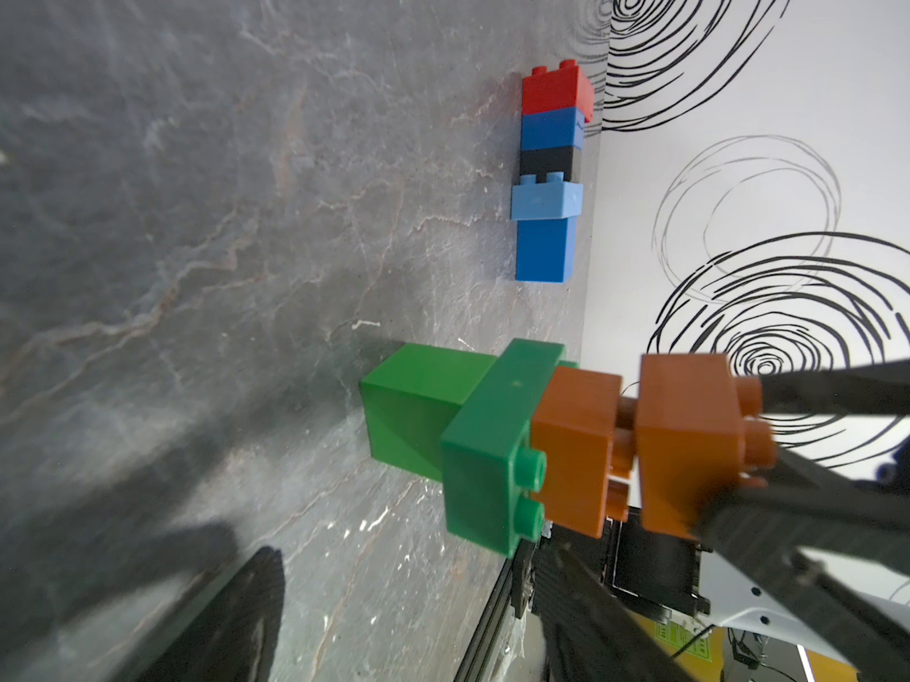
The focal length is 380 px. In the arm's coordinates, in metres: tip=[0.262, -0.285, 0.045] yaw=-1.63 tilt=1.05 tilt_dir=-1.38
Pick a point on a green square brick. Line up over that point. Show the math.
Green square brick: at (418, 389)
Where the gripper would land: (302, 511)
Gap right in the image ≈ 0.031 m
Gap up in the image ≈ 0.029 m
Image right, in the arm's axes = (cos(yaw), sin(yaw)) = (cos(-1.63), sin(-1.63)) = (-0.059, -0.998)
Image up, in the arm's axes = (-sin(yaw), cos(yaw)) = (0.998, -0.059)
Move = gap right * image right + gap up * image up = 0.031 * (-0.059, -0.998) + 0.029 * (0.998, -0.059) = (0.027, -0.033) m
New position = tip + move = (0.262, -0.285) + (0.027, -0.033) = (0.289, -0.318) m
Distance to move = sqrt(0.027^2 + (-0.033)^2) = 0.043 m
Lined up already (within 0.02 m)? 0.043 >= 0.02, so no
